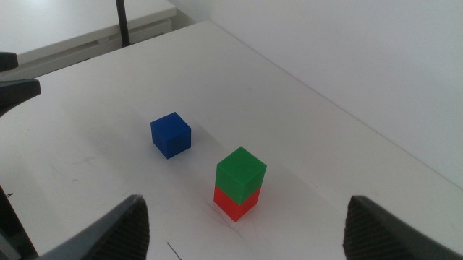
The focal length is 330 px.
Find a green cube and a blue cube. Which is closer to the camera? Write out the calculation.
Green cube: pixel (240, 169), depth: about 43.5 cm
Blue cube: pixel (171, 131), depth: about 54.3 cm
Depths: 43.5 < 54.3
Closer to the camera: green cube
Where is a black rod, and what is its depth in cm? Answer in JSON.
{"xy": [124, 38], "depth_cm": 84.1}
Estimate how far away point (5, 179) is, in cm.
52.0
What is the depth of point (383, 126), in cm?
64.2
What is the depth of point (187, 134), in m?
0.555
